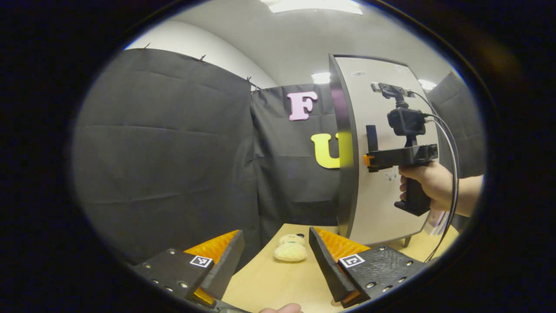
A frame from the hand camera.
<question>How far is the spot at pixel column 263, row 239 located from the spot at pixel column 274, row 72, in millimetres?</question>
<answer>3323 millimeters or so.</answer>
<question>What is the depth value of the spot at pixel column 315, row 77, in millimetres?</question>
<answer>Roughly 2450 millimeters from the viewpoint.</answer>
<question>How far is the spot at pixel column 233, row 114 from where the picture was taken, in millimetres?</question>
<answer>Estimated at 1090 millimeters.</answer>
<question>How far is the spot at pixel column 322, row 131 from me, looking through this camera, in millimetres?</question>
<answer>Looks like 1199 millimeters.</answer>
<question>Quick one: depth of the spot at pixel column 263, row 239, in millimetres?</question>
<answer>It's 1192 millimeters away.</answer>
